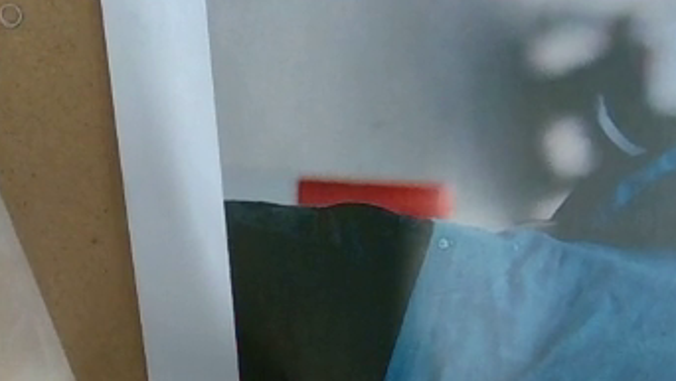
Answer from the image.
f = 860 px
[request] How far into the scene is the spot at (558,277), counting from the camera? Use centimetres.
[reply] 14.9
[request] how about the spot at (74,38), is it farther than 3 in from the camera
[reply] yes
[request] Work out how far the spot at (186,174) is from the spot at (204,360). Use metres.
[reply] 0.034
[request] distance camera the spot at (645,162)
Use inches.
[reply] 5.7
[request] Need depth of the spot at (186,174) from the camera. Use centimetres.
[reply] 14.3
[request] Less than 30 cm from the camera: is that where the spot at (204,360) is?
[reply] yes
